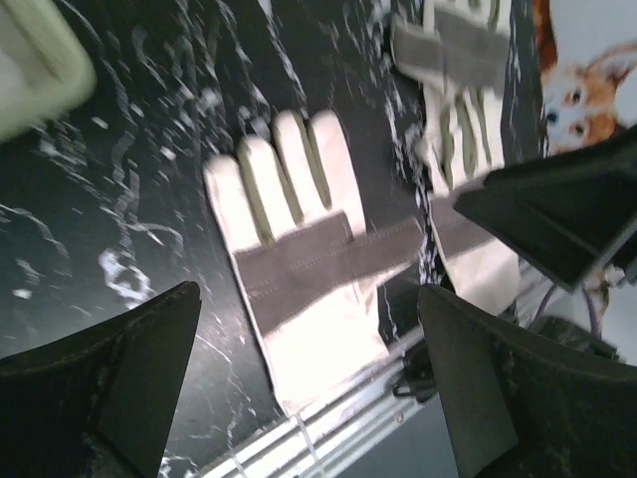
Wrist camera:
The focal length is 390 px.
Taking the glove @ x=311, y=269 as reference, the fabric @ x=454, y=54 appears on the right side in the photo.
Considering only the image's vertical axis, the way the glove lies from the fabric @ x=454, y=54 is down.
